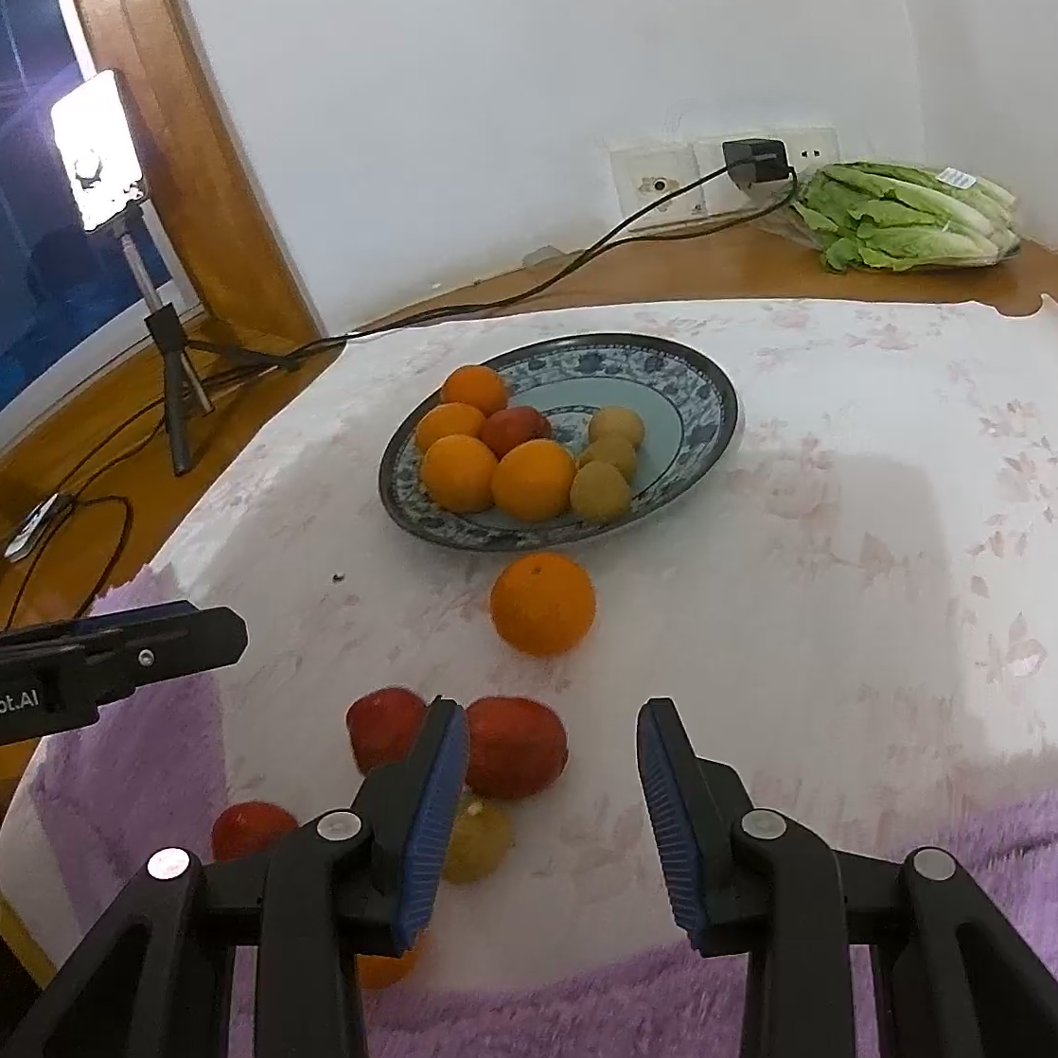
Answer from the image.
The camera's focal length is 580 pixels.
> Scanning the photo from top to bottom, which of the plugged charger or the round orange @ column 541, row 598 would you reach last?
the round orange
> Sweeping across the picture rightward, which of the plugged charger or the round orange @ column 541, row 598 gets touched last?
the plugged charger
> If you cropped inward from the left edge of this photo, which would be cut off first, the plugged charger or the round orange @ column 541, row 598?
the round orange
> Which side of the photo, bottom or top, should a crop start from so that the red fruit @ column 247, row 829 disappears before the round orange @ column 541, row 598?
bottom
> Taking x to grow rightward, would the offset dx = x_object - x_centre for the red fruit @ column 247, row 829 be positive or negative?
negative
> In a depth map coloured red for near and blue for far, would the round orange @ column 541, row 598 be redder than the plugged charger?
yes
